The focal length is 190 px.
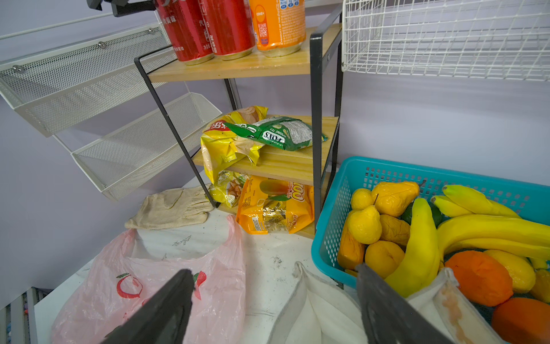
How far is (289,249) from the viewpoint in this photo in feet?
1.408

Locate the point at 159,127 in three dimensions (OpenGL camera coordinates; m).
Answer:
(-0.317, 0.105, -0.550)

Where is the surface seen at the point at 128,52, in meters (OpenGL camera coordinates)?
(-0.339, 0.255, -0.459)

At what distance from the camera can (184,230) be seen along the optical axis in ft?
1.693

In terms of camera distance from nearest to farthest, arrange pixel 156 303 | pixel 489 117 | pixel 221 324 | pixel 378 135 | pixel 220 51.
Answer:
pixel 156 303
pixel 220 51
pixel 221 324
pixel 489 117
pixel 378 135

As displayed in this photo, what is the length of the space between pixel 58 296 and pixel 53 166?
0.929ft

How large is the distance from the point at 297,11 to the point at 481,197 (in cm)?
41.1

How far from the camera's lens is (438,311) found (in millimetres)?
158

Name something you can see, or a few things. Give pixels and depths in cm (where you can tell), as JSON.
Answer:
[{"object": "white tote", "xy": [321, 312]}, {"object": "pink apple-print bag", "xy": [149, 283], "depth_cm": 39.9}, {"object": "teal basket", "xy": [402, 170], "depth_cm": 40.2}]

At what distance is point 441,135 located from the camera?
0.396m

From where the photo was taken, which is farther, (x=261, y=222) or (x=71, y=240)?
(x=71, y=240)

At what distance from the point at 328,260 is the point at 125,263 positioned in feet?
1.376

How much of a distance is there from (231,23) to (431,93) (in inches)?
15.06

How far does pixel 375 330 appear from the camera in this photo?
3.13 inches

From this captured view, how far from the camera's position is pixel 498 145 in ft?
1.142

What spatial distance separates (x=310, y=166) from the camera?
34.4cm

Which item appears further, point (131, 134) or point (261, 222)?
point (131, 134)

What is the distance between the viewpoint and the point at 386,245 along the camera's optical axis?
1.116 feet
